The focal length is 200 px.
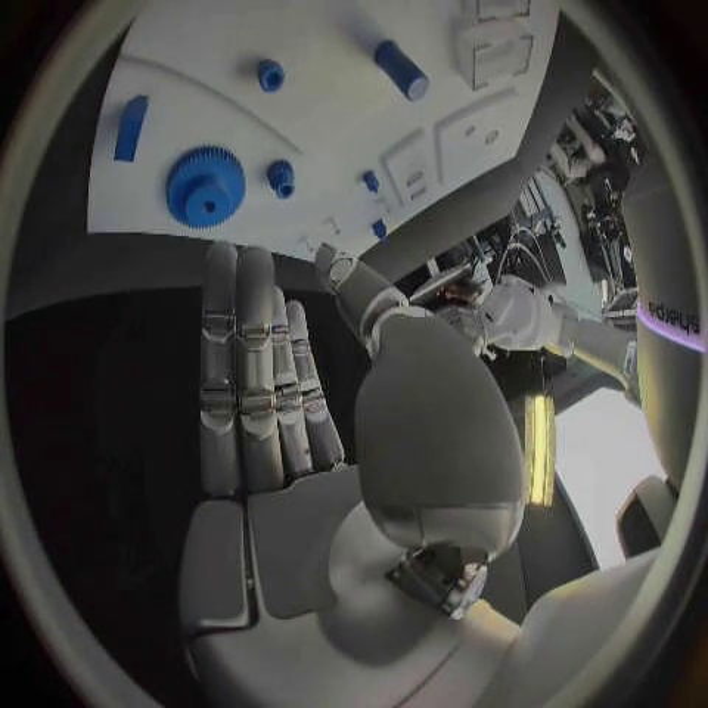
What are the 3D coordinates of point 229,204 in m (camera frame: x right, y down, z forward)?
(-0.088, -0.089, 0.116)

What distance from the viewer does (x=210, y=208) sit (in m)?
0.110

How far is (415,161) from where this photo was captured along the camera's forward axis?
0.177m

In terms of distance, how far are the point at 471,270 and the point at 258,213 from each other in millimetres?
1666

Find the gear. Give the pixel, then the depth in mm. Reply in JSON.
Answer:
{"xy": [207, 185], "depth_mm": 92}

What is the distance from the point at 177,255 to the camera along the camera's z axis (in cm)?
15.3

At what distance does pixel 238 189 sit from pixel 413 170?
19.1 cm

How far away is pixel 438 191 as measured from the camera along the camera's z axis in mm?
255

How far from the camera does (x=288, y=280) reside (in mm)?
344

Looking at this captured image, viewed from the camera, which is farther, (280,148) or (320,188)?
(320,188)

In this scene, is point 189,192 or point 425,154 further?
point 425,154

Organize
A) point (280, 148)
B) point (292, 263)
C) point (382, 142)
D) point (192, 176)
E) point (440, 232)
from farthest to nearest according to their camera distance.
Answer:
1. point (440, 232)
2. point (292, 263)
3. point (382, 142)
4. point (280, 148)
5. point (192, 176)

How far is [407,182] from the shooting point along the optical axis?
20.7 cm

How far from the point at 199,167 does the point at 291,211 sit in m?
0.110

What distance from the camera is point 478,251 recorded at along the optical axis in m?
1.151

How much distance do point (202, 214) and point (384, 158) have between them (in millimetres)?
177

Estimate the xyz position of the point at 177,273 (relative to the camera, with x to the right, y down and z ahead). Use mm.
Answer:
(-195, -74, 171)

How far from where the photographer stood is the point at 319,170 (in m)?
0.154
